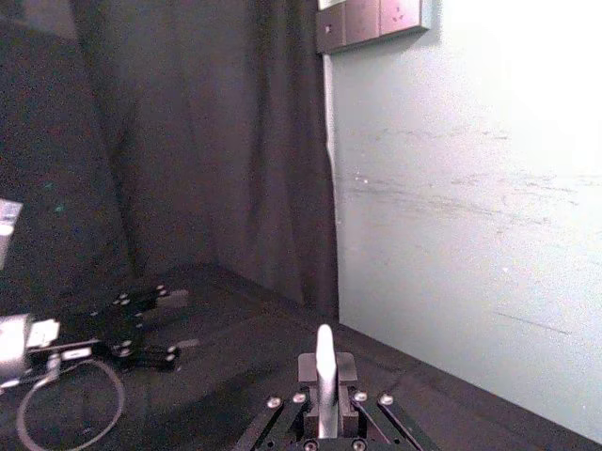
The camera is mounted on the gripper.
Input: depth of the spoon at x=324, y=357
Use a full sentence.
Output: The range from the camera to the spoon at x=324, y=357 is 14.8 centimetres.
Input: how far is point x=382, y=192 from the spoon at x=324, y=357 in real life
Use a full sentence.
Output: In the real scene, the spoon at x=324, y=357 and point x=382, y=192 are separated by 72.8 centimetres, point to point.
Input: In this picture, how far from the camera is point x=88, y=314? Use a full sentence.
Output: From the viewpoint of this photo, point x=88, y=314 is 38.8 centimetres away.
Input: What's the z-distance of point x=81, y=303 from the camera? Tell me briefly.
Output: The range from the camera to point x=81, y=303 is 72.5 centimetres.
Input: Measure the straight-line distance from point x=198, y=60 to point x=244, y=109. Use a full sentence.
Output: A straight line from point x=198, y=60 to point x=244, y=109 would be 13.7 centimetres long.
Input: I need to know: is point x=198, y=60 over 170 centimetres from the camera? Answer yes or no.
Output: No
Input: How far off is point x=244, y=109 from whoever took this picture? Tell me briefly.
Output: Looking through the camera, point x=244, y=109 is about 84.6 centimetres away.
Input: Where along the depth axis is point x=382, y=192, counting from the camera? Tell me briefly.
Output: Measured from the camera, point x=382, y=192 is 84.2 centimetres away.
